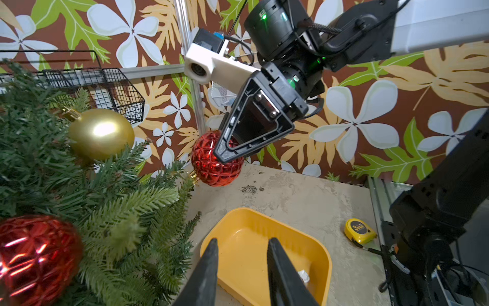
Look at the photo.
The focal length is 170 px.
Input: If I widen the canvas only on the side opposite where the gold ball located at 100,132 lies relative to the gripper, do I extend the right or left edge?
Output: Right
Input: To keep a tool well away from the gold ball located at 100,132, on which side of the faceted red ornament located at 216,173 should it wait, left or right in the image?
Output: Right
